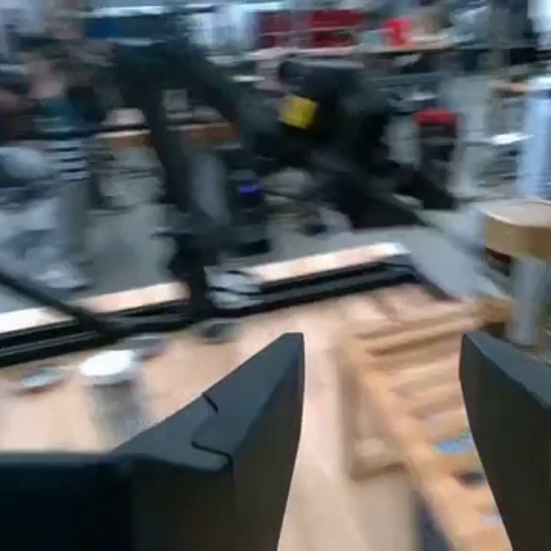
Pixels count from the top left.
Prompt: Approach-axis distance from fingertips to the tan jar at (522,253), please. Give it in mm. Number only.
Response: 225

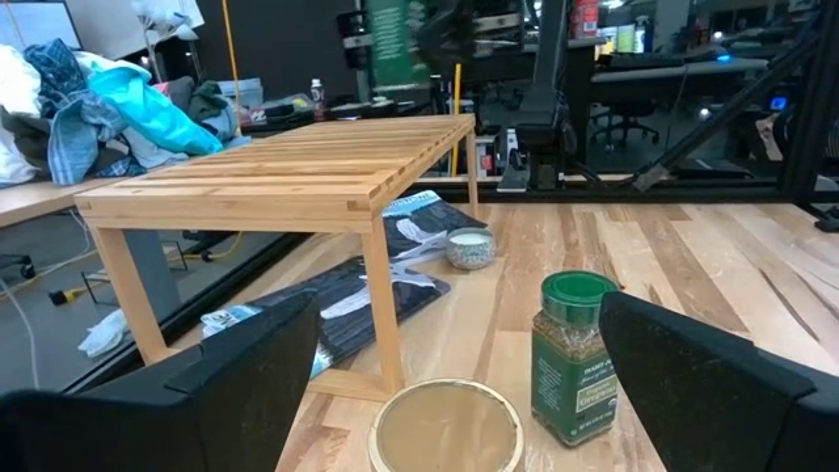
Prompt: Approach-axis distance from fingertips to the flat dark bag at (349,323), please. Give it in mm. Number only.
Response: 262

